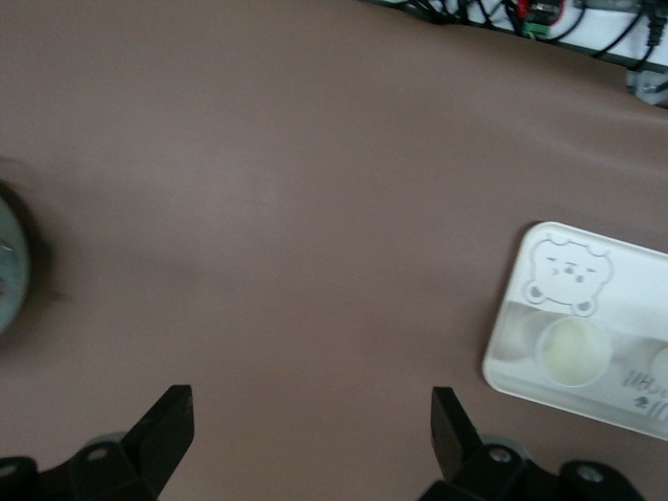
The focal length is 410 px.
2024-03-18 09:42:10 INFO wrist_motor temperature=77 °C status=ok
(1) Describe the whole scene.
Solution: Two black gripper fingers reach in from the bottom of the view over a mostly bare, brownish surface. On the right is a white tray with a bear drawing and a pale round item on it, while a round, pale greenish object is cut off at the left edge. Black cables and some hardware are visible at the top right.
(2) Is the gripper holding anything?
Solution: No, it's empty.
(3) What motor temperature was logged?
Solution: 77 °C
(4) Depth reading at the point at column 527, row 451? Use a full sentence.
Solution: The range from the camera to the point at column 527, row 451 is 51.9 cm.
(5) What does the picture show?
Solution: A black two-fingered gripper is above a brownish surface, with a white bear-decorated tray on the right and part of a round, pale object on the left.
